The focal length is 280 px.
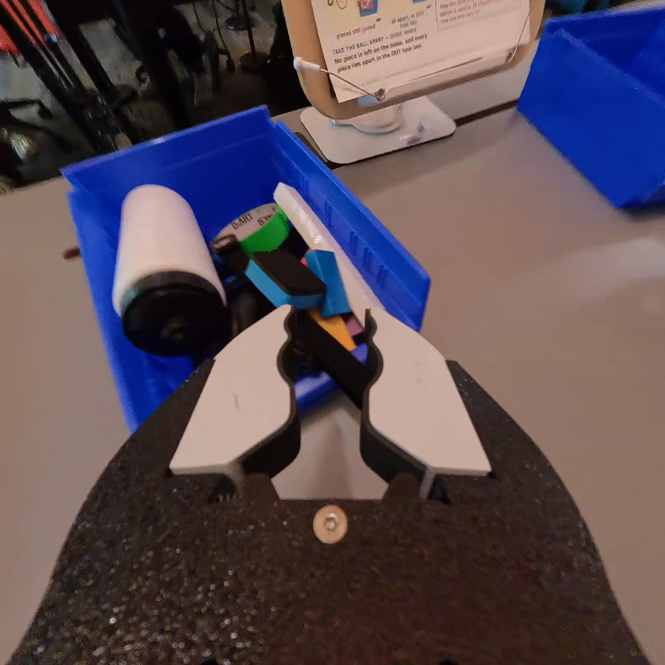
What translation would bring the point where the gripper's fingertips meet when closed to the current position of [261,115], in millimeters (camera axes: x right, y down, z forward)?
(-78, -228, 165)

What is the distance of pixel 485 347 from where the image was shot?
0.283 metres

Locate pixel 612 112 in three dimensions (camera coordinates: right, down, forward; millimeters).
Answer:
(341, -268, 340)

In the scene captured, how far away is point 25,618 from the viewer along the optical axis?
198 mm

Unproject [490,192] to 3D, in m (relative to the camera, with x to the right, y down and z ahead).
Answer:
(0.220, -0.194, 0.387)

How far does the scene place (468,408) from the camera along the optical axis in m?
0.076

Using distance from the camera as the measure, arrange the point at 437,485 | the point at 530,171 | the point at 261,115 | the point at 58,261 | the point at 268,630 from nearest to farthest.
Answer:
the point at 268,630
the point at 437,485
the point at 261,115
the point at 58,261
the point at 530,171

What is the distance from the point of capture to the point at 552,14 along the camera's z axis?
2414mm

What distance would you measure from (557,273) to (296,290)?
31.2 centimetres

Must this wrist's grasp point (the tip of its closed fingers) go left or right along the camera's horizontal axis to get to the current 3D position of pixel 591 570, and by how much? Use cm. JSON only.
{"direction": "right", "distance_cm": 4.4}

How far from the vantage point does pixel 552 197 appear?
38.0cm

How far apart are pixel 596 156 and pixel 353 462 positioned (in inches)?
19.61

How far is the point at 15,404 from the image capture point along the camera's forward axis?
267mm

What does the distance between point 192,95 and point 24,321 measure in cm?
226.2

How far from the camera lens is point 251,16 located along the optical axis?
2340mm

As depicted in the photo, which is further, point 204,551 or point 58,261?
point 58,261

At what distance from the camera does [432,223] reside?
0.363 m

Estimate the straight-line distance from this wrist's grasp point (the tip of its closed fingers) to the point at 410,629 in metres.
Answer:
0.117

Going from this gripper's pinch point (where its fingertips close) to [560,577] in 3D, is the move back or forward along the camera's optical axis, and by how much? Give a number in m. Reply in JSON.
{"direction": "back", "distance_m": 0.097}

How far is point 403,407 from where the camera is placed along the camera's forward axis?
7.6 cm

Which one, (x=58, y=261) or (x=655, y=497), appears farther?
(x=58, y=261)

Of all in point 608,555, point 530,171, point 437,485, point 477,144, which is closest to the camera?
point 437,485

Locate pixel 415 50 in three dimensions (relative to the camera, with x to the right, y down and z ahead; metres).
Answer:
(0.091, -0.309, 0.305)

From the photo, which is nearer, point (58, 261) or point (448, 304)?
point (448, 304)

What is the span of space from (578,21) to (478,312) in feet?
1.549

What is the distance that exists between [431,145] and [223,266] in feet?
1.235

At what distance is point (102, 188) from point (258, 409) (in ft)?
1.126
